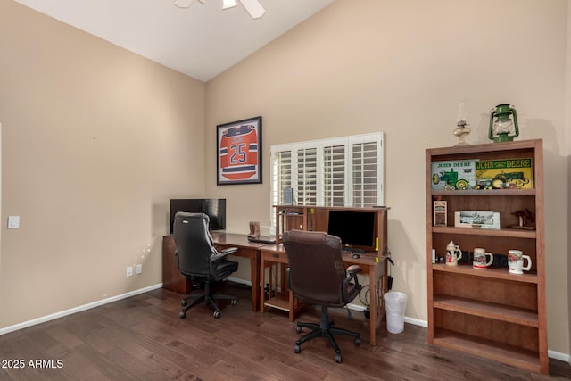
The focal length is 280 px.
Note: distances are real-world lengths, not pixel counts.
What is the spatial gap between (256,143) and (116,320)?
2.79 m

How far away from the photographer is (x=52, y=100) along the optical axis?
3041 mm

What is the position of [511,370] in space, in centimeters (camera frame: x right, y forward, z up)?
(178, 219, -142)

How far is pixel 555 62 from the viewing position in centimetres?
235

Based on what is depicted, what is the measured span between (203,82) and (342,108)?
2661 mm

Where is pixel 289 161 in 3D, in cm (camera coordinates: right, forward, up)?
(6, 383, 39)

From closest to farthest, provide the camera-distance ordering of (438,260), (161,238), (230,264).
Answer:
(438,260) < (230,264) < (161,238)

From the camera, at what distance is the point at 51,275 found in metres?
3.04

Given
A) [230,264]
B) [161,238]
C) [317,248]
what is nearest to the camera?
[317,248]

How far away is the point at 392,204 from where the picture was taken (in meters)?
3.10

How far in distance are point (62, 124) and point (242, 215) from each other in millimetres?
2464

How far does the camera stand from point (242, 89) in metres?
4.34

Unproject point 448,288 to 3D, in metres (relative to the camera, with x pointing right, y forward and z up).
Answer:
(1.62, 2.77, -0.97)

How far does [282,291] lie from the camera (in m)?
3.61

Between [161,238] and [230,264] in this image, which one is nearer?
[230,264]

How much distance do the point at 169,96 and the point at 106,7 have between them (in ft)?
4.59

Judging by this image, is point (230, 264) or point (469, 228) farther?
point (230, 264)

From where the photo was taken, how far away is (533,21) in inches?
95.8

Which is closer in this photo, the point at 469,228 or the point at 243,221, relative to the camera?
the point at 469,228

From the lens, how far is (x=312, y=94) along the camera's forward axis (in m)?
3.65

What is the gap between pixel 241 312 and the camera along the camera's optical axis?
3.27m

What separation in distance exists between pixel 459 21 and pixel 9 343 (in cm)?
526

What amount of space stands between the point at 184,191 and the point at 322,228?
7.86 ft
